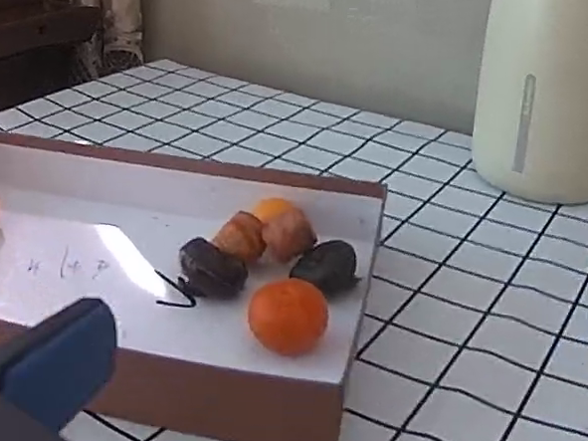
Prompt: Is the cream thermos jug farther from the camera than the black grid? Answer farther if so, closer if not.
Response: Farther.

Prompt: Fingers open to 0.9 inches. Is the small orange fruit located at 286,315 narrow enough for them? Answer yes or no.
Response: No.

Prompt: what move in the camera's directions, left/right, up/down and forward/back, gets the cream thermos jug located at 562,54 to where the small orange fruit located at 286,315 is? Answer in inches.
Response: 7.6 inches to the left; 6.1 inches down; 6.6 inches back.

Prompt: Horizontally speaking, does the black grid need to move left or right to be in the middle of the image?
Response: Left.

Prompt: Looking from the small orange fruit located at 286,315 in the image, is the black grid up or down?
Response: Down.

